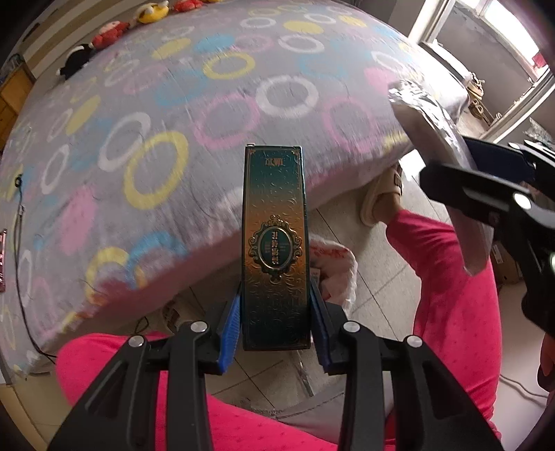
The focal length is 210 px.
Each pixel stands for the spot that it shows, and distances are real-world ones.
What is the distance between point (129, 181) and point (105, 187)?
0.048 metres

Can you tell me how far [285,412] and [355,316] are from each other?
18.24 inches

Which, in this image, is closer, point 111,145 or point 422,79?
point 111,145

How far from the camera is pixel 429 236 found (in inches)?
16.04

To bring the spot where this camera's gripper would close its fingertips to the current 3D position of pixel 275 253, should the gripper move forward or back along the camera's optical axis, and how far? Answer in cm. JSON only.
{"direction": "back", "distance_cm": 2.3}

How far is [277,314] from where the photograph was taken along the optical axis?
0.329ft

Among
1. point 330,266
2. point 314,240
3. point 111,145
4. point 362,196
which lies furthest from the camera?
point 362,196

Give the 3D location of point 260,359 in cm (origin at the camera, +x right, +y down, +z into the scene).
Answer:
(-4.7, 39.8, 58.8)

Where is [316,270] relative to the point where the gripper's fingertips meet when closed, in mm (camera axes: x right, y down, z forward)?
(117, 69, 453)

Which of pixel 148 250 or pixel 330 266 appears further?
pixel 330 266

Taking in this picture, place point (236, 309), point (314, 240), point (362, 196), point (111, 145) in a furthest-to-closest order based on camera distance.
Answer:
1. point (362, 196)
2. point (314, 240)
3. point (111, 145)
4. point (236, 309)

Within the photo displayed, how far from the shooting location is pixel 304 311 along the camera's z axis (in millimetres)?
101

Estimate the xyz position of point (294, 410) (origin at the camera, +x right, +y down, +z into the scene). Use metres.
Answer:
(0.029, 0.262, 0.235)

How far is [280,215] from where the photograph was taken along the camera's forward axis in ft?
0.370

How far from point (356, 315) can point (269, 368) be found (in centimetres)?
33.4

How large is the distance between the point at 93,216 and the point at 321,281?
0.557 meters

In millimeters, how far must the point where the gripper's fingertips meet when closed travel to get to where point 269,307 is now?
30

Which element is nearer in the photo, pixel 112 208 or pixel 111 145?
pixel 112 208

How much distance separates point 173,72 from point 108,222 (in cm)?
31.3

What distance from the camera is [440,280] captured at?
291mm

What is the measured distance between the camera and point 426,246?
0.405 metres

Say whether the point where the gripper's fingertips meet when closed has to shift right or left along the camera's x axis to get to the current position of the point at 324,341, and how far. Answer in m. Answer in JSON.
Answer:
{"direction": "right", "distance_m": 0.020}

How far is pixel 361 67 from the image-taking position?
0.318 metres

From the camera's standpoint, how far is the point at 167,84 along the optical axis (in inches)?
11.13

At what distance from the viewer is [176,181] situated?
9.08 inches

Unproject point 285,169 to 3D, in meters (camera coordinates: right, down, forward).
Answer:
(0.006, -0.037, 0.119)

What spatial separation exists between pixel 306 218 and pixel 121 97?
1.481 ft
